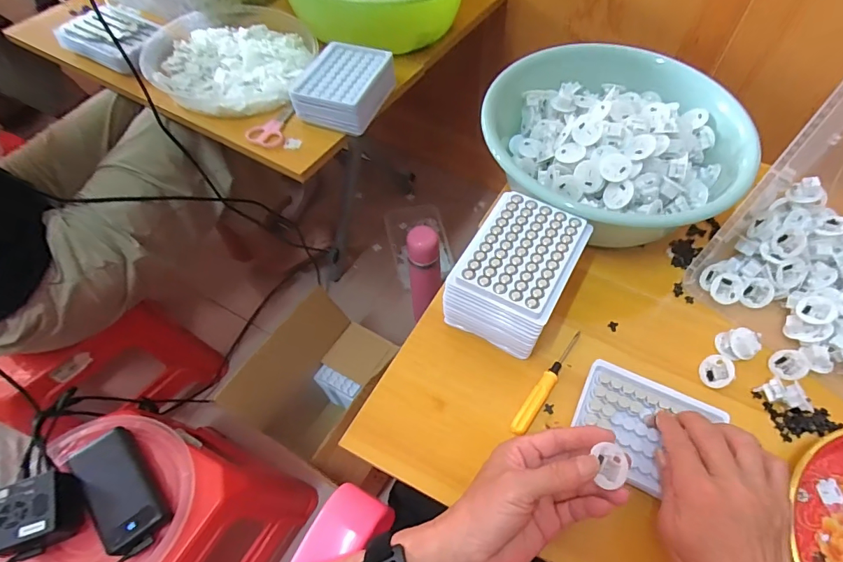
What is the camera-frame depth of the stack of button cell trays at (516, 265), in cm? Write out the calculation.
Edges: (548, 203), (480, 337)
Actual size parallel to the image plane ≈ 15.4 cm
Size in pixels = sqrt((548 - 480)^2 + (337 - 203)^2) = 150 px
Focal length ≈ 430 px
Distance from the camera = focal length * actual size / size in pixels = 430 * 15.4 / 150 = 44.1 cm
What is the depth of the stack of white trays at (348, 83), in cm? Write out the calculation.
Edges: (290, 89), (394, 89)
Actual size parallel to the image plane ≈ 14.5 cm
Size in pixels = 394 - 290 = 104 px
Distance from the camera = focal length * actual size / size in pixels = 430 * 14.5 / 104 = 60.0 cm
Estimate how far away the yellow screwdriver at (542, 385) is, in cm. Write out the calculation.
Edges: (580, 331), (514, 434)
Actual size parallel to the image plane ≈ 12.2 cm
Size in pixels = sqrt((580 - 514)^2 + (434 - 331)^2) = 122 px
Distance from the camera = focal length * actual size / size in pixels = 430 * 12.2 / 122 = 43.0 cm
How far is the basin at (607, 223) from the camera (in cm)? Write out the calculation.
Edges: (483, 138), (760, 140)
Actual size parallel to the image plane ≈ 33.5 cm
Size in pixels = sqrt((760 - 483)^2 + (140 - 138)^2) = 277 px
Distance from the camera = focal length * actual size / size in pixels = 430 * 33.5 / 277 = 52.0 cm
